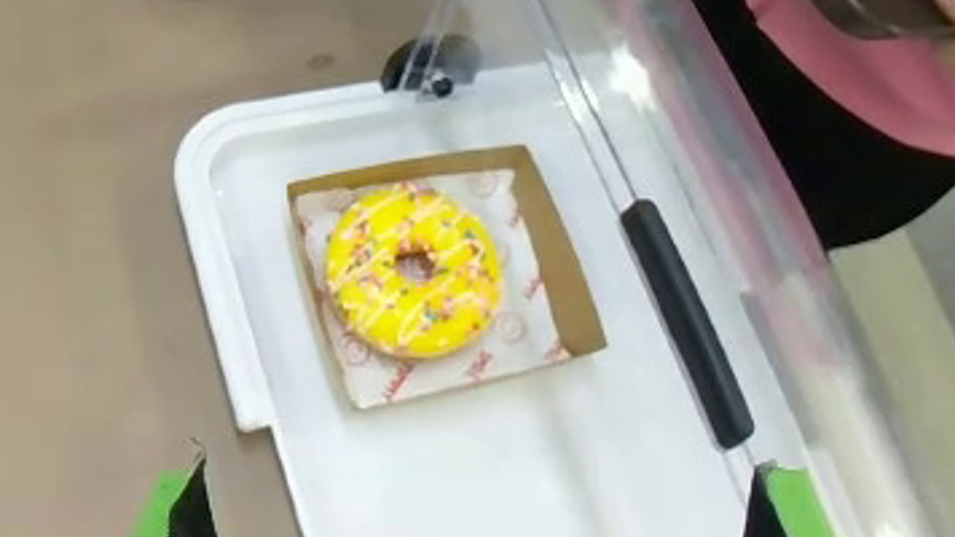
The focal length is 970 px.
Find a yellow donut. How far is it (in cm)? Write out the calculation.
Position in the image: (414, 261)
Opposite edges: (328, 272), (500, 272)
Size in the image = 500 - 328 = 172 px
True size ≈ 9.0 cm
Distance = focal length * true size / size in the image = 970 * 9.0 / 172 = 50.8 cm
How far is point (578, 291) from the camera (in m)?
0.521
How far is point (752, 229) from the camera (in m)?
0.375
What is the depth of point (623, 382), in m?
0.529
